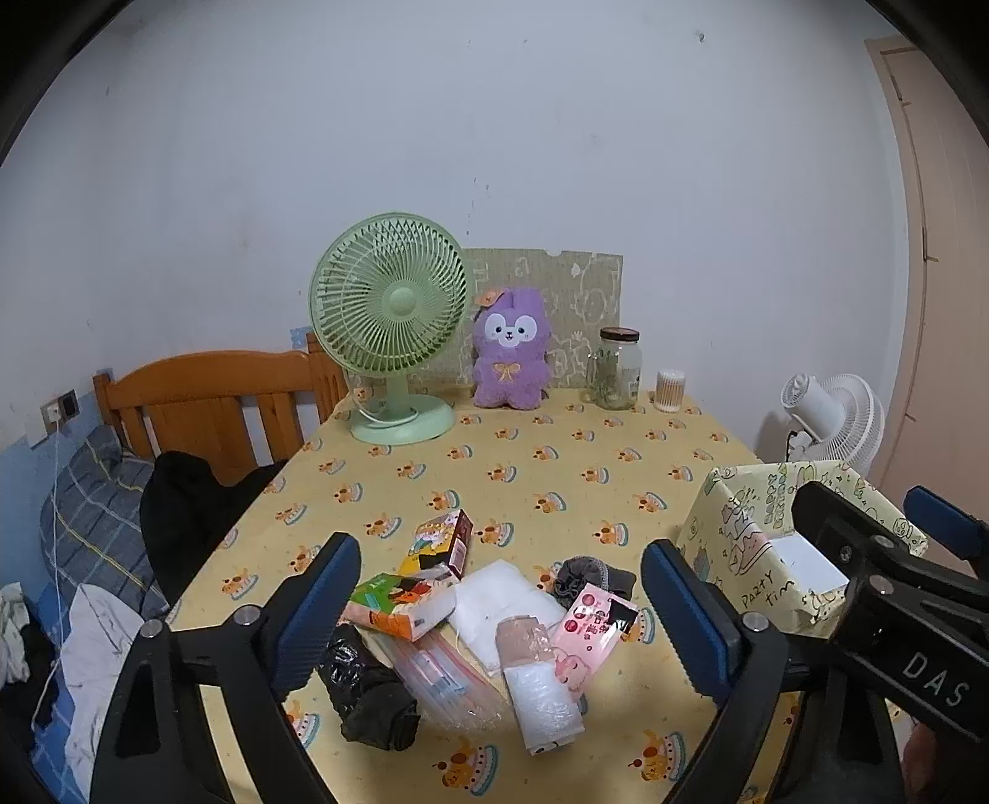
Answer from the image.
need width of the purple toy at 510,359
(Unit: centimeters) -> 12.6 centimeters.
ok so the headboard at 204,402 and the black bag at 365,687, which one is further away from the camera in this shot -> The headboard.
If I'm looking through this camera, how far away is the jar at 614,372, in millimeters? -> 646 millimeters.
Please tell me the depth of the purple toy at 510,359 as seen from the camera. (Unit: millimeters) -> 643 millimeters.
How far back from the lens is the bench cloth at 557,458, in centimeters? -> 51.1 centimeters.
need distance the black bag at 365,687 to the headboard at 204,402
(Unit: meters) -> 0.879 meters.
